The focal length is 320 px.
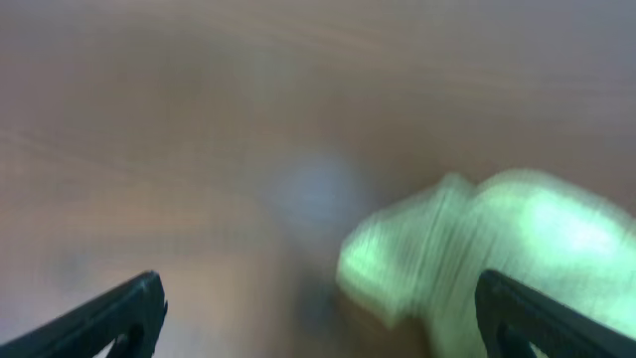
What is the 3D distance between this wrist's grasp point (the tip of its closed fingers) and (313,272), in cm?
10.1

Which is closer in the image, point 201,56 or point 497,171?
point 497,171

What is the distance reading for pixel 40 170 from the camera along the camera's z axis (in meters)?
0.205

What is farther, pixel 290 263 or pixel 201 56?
pixel 201 56

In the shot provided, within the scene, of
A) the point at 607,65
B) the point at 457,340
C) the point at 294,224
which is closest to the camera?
the point at 457,340

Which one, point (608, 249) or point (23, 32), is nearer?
point (608, 249)

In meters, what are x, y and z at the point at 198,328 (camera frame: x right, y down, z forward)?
(-0.062, 0.081, 0.171)

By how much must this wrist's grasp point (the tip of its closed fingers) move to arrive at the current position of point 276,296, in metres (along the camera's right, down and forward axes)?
(-0.022, 0.033, 0.089)

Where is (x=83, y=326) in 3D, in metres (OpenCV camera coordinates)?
(-0.047, 0.030, 0.064)

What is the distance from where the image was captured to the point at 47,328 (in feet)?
0.204

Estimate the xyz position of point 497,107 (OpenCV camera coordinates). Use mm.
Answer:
(163, -62, 287)

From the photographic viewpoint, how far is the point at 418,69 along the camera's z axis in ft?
0.988

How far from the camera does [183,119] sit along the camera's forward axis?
239 mm

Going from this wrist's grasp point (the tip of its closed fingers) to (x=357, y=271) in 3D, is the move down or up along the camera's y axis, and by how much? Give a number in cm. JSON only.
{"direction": "down", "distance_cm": 2.2}

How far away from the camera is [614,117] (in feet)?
0.987

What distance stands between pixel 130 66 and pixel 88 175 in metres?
0.103

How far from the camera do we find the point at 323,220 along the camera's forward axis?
212mm

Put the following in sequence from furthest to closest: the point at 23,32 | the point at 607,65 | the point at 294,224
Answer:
the point at 607,65 → the point at 23,32 → the point at 294,224

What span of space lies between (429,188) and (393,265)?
2.78 inches

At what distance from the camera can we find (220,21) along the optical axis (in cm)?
30.2

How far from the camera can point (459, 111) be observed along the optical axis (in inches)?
10.98

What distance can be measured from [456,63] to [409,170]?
0.145 meters

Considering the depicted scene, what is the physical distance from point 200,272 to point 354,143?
14.0 cm

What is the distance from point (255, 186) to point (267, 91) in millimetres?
88

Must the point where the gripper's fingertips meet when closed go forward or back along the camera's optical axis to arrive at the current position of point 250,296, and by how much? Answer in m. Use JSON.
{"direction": "forward", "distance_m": 0.087}

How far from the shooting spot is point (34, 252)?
18.0 cm

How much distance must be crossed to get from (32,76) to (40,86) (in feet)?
0.042
